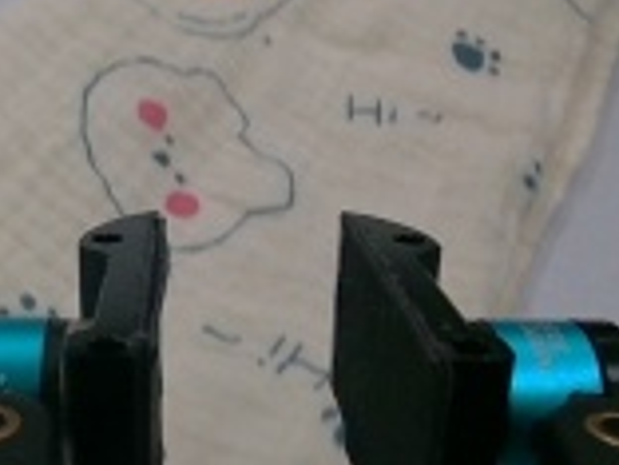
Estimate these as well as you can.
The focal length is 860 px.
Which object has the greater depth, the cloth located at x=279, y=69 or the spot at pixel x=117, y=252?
The cloth located at x=279, y=69 is more distant.
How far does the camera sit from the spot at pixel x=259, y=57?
23.1 centimeters or so.
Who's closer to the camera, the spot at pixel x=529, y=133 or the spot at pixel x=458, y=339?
Looks like the spot at pixel x=458, y=339.
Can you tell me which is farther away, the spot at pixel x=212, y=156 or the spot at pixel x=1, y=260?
The spot at pixel x=212, y=156 is further away.
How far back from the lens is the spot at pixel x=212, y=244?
19.0 centimeters from the camera.
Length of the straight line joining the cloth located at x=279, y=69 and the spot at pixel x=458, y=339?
approx 16.4 centimeters
